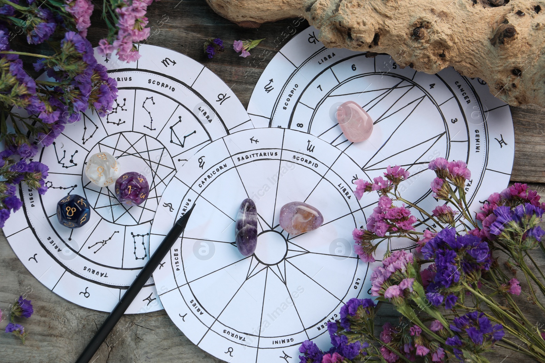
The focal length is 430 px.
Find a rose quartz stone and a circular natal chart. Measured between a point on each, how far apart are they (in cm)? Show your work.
Rose quartz stone: pixel (354, 122), depth: about 24.9 cm
Circular natal chart: pixel (393, 114), depth: about 25.6 cm
Difference across the image: about 2.5 cm
Depth difference = 25.6 - 24.9 = 0.7 cm
Total distance = sqrt(difference across the image^2 + depth difference^2) = sqrt(2.5^2 + 0.7^2) = 2.6 cm
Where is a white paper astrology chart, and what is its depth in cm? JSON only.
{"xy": [139, 145], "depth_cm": 25.0}
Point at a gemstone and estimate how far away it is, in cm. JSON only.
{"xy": [246, 227], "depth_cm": 23.9}
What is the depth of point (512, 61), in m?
0.225
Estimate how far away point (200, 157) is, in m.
0.249
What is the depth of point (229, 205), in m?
0.249
